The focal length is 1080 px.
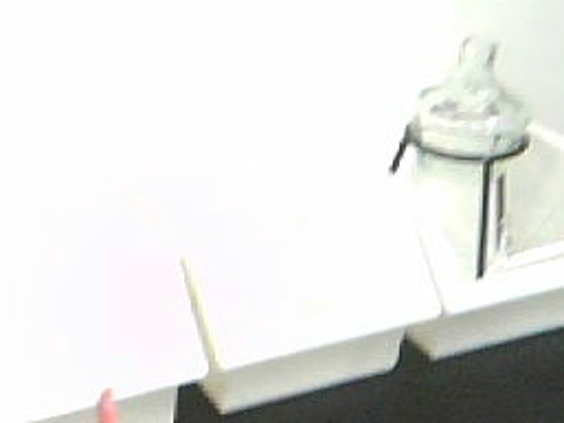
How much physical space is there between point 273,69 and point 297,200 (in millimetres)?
115

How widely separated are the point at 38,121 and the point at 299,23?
210 millimetres

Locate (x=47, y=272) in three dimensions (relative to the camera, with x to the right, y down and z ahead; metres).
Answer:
(-0.167, 0.043, 0.761)

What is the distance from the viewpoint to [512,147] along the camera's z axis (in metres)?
0.738

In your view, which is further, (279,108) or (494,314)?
(279,108)

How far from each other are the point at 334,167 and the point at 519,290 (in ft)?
0.466

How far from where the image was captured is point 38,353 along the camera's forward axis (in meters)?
0.710

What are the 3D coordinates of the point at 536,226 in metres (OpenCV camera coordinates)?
(0.176, 0.012, 0.806)

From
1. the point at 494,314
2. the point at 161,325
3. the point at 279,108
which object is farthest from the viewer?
the point at 279,108

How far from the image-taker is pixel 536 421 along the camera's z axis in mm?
684

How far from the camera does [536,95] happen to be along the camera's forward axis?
97.2 centimetres

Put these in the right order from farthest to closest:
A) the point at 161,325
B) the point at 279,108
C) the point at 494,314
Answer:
1. the point at 279,108
2. the point at 494,314
3. the point at 161,325

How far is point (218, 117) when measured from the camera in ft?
2.695

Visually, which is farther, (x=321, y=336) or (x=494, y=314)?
(x=494, y=314)

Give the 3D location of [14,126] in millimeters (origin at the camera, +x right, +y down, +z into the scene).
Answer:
(-185, -61, 742)

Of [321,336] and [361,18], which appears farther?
[361,18]

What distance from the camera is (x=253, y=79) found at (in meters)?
0.825

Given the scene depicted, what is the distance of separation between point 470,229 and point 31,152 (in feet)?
0.994

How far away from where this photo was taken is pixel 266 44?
818 mm

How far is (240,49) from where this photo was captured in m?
0.809

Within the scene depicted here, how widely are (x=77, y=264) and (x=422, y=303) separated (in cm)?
23.4

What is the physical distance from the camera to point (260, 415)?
0.670 m

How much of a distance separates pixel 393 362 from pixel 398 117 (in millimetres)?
246
